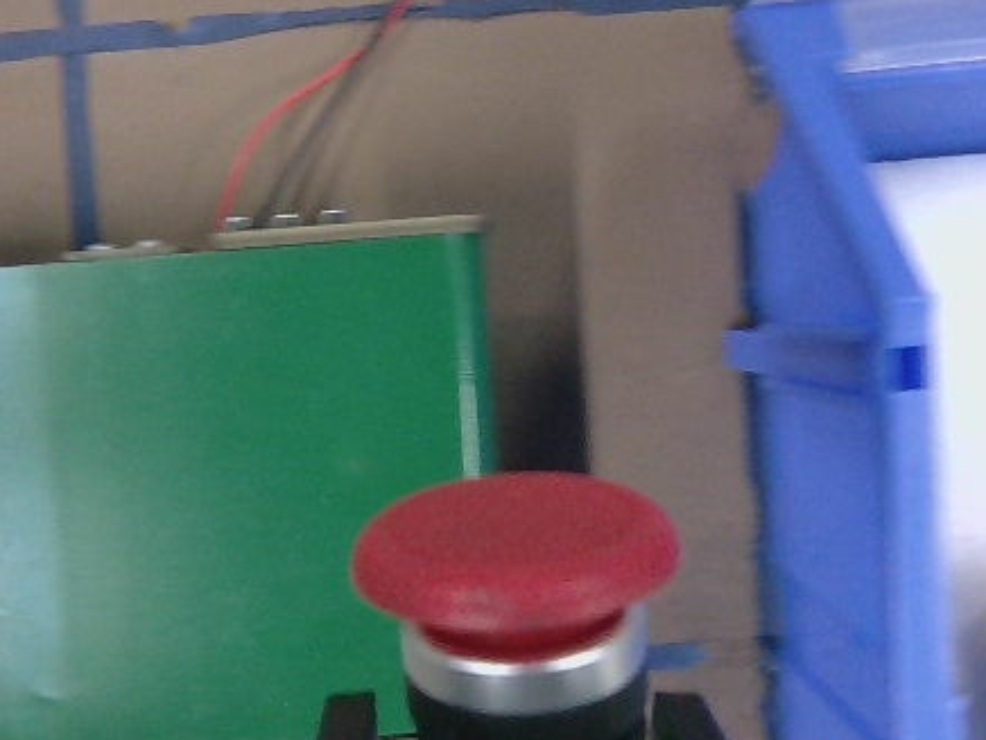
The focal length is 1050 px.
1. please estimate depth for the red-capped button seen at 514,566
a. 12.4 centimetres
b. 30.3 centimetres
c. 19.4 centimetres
a
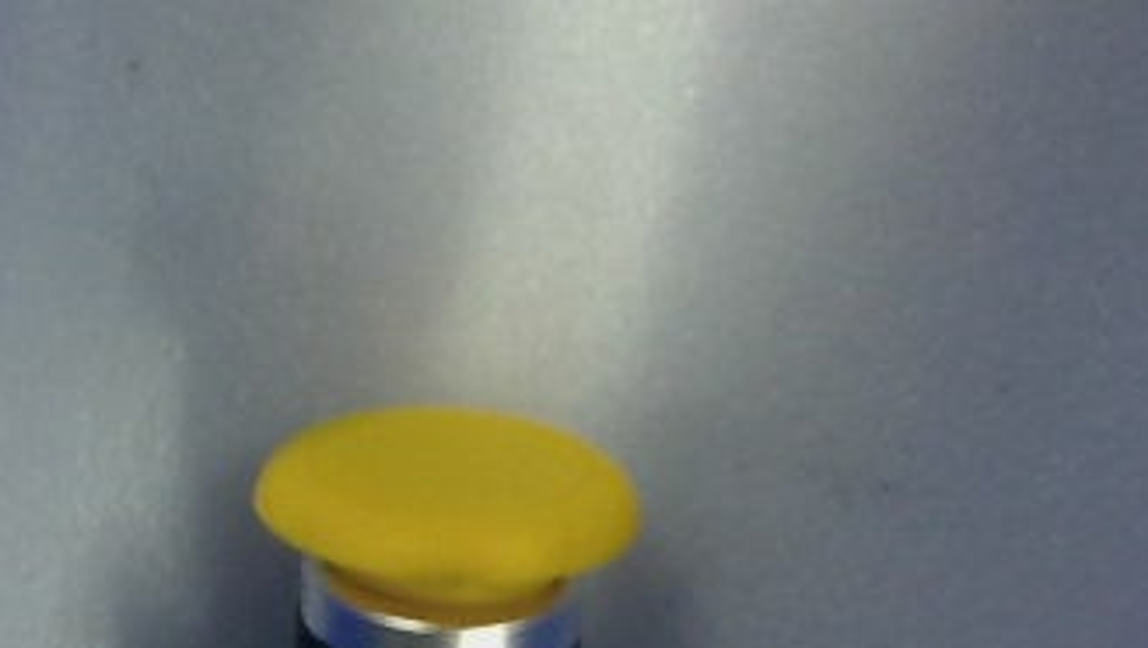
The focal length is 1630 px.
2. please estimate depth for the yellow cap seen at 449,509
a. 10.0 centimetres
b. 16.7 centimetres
b
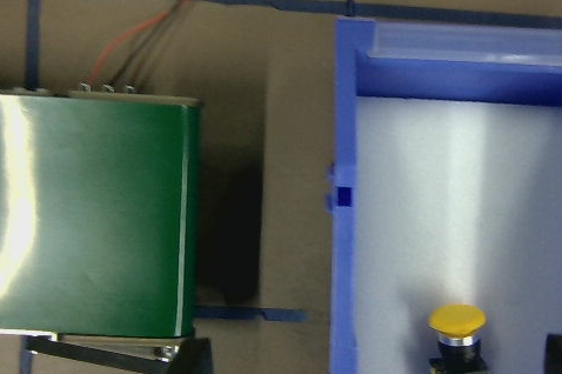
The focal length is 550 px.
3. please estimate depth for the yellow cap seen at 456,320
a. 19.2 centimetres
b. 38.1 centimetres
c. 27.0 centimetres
b
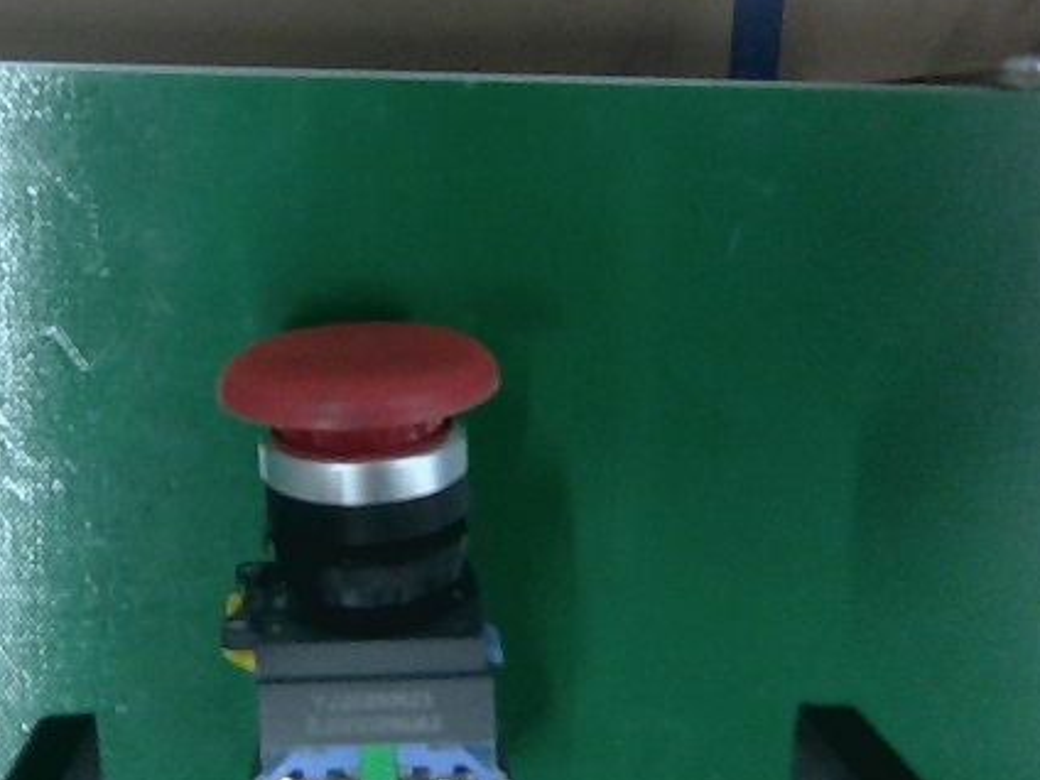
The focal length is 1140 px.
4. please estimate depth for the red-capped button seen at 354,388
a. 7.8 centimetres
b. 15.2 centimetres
b
